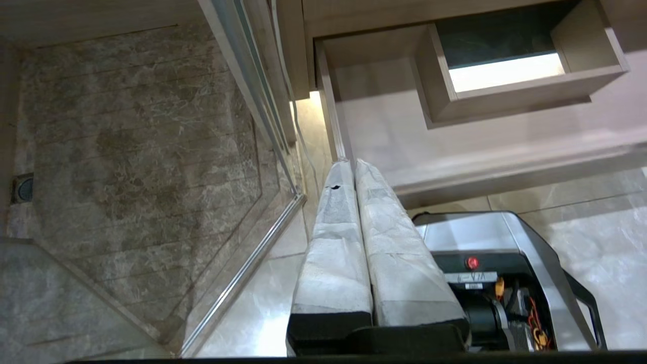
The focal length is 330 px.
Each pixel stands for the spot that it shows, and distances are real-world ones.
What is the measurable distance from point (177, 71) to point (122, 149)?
0.338m

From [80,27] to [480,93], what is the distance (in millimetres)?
1339

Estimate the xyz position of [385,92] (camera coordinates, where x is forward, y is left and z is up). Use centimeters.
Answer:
(85.5, -16.3, 25.1)

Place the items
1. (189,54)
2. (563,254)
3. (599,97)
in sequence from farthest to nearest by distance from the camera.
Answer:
1. (189,54)
2. (563,254)
3. (599,97)

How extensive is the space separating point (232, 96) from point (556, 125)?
3.209 ft

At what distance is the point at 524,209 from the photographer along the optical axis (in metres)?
1.042

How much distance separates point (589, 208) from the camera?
104.2cm

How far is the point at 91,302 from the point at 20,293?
23.7cm

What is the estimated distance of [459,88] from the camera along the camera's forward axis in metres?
0.886

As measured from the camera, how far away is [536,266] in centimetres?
76.3

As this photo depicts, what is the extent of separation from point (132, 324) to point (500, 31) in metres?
1.359

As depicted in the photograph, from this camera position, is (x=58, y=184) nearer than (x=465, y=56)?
No

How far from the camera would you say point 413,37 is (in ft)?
2.587

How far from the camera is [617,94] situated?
0.857 metres

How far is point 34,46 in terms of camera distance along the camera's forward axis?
121.9 cm

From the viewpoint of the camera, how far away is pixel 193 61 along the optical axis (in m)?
1.181

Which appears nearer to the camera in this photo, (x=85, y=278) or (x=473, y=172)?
(x=473, y=172)

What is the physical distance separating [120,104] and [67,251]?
511 millimetres

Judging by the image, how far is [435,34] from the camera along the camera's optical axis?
0.752 metres

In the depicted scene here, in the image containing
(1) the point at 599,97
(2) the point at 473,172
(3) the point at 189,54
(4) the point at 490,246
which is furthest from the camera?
(3) the point at 189,54

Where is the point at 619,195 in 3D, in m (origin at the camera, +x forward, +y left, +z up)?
(1.051, -0.951, -0.022)

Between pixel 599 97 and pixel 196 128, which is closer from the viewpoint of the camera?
pixel 599 97

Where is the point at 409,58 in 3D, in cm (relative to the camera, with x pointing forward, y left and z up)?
(87.5, -23.2, 34.8)
